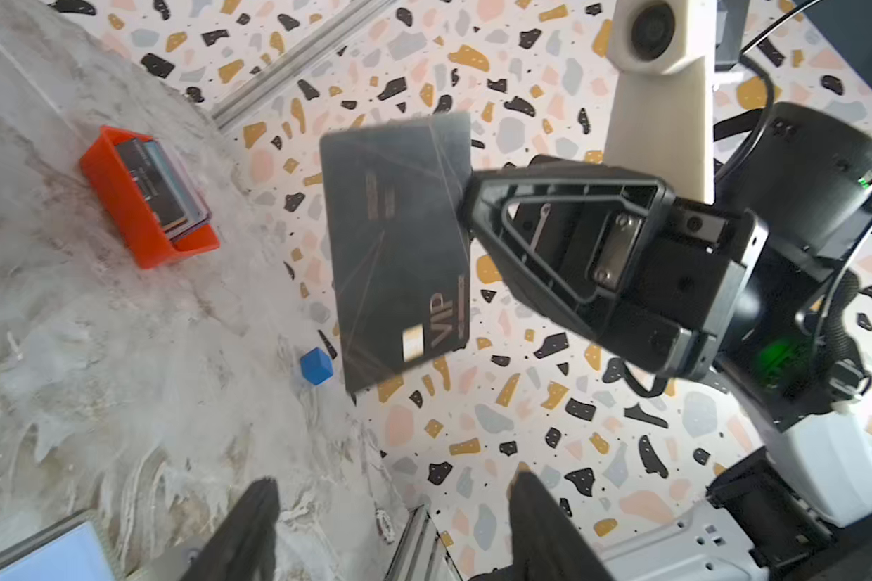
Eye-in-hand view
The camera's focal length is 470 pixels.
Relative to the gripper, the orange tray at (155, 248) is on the left.
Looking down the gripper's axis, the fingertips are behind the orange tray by 319 mm.
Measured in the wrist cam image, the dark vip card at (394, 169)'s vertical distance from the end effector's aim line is 38 mm up.
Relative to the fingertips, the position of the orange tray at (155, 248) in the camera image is higher.
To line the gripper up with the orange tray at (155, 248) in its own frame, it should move 209 mm left and 113 mm down.
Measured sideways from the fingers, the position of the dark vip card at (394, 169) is 2 mm right.
